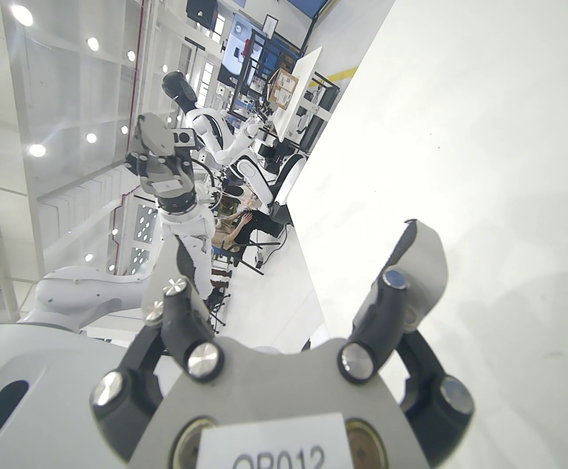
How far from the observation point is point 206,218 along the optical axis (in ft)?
1.356

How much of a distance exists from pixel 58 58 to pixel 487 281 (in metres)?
5.194

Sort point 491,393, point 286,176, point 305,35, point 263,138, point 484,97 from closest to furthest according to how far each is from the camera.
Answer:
point 491,393
point 484,97
point 286,176
point 263,138
point 305,35

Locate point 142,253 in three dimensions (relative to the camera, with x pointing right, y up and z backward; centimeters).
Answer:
(-398.1, -81.0, -541.7)

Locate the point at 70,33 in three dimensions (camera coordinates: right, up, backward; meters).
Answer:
(-3.318, 2.913, -2.959)

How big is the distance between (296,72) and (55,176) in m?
4.456

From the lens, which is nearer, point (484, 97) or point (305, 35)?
point (484, 97)

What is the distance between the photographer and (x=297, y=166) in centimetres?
187.7

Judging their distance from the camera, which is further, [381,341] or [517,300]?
[517,300]

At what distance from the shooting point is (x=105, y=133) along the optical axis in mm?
4155

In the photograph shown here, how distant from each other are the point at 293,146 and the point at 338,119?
2.399 meters

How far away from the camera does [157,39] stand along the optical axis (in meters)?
4.615

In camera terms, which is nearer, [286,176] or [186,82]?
[186,82]

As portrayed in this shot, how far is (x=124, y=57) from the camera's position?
4.096 metres

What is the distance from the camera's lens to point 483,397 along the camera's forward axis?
0.142 m

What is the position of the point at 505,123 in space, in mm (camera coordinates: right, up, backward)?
(197, 91, -181)

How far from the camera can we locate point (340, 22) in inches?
113.67

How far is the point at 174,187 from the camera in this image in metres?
0.313

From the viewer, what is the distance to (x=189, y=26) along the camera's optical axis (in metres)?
4.570

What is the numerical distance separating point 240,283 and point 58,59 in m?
4.547

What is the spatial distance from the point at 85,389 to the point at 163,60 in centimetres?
680.4

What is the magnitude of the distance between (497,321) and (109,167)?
20.677 feet

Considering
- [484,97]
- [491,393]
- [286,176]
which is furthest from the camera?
[286,176]
